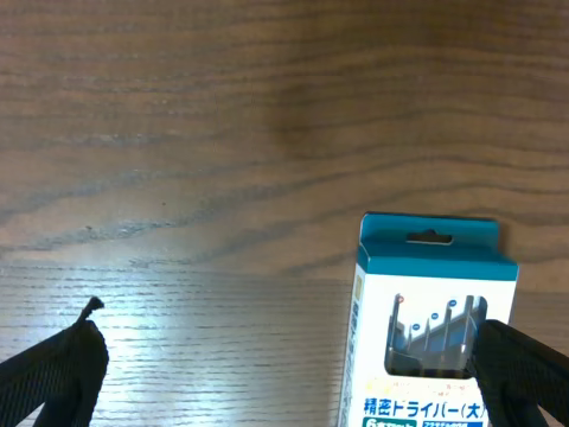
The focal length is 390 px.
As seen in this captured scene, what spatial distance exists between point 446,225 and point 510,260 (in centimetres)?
3.4

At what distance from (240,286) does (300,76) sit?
0.363ft

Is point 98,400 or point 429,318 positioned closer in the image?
point 429,318

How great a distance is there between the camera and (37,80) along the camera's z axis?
18.1cm

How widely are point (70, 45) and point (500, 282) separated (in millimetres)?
235

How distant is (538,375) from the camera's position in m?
0.072

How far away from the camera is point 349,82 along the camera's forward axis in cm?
18.8

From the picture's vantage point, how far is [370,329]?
18.8cm

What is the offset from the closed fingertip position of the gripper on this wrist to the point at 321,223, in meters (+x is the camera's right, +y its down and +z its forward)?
(0.019, -0.029, 0.105)

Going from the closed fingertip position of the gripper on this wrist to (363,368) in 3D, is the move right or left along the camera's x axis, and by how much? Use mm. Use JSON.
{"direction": "right", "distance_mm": 39}

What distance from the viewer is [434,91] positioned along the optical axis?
191 mm

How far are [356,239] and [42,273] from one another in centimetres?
16.3

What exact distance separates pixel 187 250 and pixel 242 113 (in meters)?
0.075

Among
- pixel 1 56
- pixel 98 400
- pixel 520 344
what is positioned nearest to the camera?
pixel 520 344

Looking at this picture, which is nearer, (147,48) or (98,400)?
(147,48)

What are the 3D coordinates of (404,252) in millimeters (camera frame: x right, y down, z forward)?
(59, 19, 189)

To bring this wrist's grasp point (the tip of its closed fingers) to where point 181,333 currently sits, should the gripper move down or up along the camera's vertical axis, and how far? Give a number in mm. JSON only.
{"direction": "down", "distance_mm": 30}

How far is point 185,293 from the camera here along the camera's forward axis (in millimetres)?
203

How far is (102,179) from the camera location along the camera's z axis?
7.51 inches

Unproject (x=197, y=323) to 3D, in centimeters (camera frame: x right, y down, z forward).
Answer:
(-4.6, 5.9, 20.6)

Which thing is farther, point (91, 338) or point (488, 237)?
point (488, 237)

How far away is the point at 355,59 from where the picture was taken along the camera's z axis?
186 millimetres

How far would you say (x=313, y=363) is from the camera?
21.3cm

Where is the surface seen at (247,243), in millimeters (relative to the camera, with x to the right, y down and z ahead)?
(-19, 16, 200)

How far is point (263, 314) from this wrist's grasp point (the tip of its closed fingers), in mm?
114

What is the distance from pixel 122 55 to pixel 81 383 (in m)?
0.152

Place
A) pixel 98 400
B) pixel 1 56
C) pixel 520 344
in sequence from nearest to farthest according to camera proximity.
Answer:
pixel 520 344
pixel 1 56
pixel 98 400
